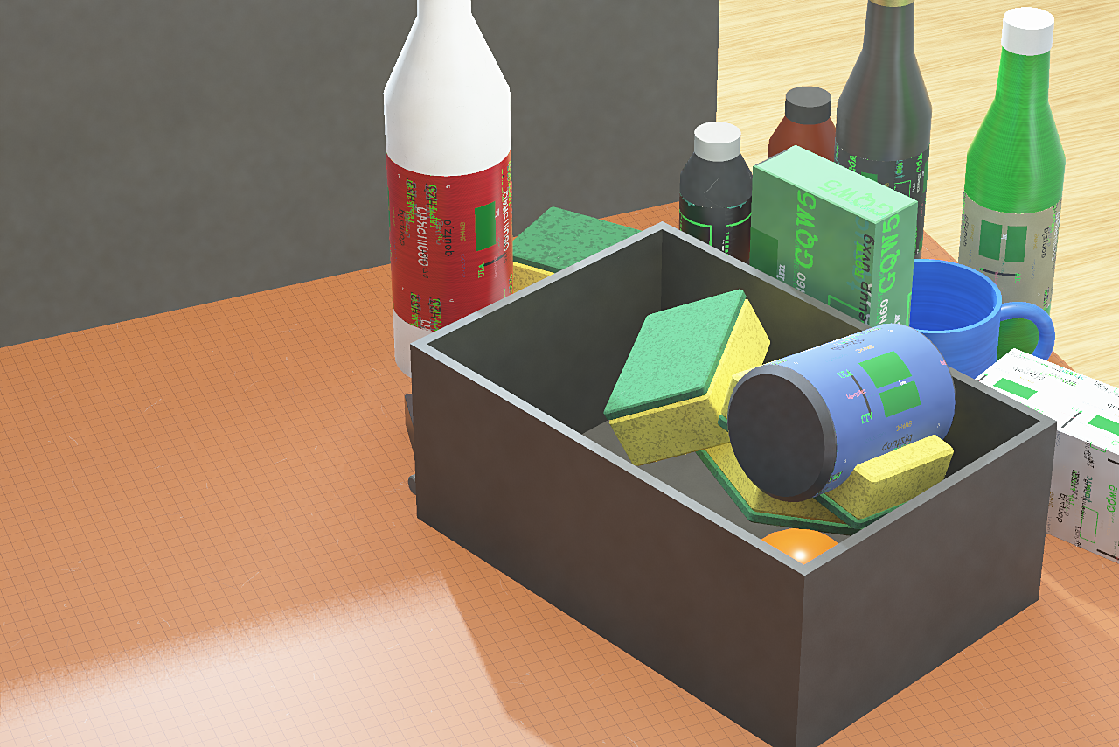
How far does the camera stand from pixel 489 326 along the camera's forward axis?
5.361ft

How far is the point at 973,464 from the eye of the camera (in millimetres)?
1499

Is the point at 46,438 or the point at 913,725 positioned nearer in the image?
the point at 913,725

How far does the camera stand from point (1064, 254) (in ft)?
10.494

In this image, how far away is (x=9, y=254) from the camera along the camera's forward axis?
207.4 cm

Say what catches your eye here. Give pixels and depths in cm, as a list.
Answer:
- can [837,409]: 147.0 cm

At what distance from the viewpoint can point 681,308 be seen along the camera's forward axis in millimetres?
1638

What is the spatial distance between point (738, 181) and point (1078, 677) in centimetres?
45.1

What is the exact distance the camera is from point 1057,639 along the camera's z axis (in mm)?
1567

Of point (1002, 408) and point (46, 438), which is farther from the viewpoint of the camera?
point (46, 438)

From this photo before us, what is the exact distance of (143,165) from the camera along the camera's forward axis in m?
2.081

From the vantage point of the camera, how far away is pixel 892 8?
175.0 centimetres

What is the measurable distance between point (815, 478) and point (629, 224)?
51.2 centimetres

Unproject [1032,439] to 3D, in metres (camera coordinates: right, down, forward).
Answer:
(0.252, 0.035, 1.521)

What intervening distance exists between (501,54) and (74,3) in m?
0.336

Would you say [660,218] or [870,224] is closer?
[870,224]

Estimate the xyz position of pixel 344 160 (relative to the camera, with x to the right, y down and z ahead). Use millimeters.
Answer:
(-161, -160, 2147)

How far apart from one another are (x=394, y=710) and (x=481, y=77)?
39.5cm
